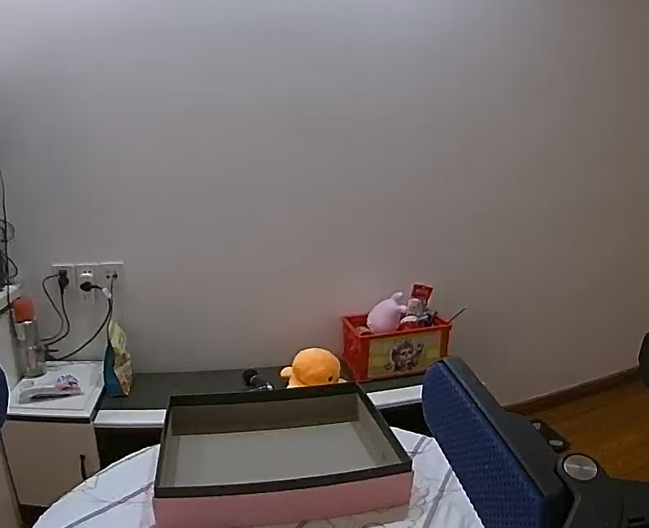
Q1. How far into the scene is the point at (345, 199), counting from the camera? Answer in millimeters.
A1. It's about 1675 millimeters away.

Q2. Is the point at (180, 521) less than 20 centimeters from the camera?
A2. nope

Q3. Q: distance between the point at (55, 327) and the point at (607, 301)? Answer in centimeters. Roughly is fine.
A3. They're about 230 centimeters apart.

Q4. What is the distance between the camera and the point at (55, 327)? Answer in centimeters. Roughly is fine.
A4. It's 149 centimeters away.

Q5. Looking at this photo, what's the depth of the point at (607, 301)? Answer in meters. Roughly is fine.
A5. 2.07 meters from the camera.

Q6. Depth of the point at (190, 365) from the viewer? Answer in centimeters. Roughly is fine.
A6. The camera is 164 centimeters from the point at (190, 365).

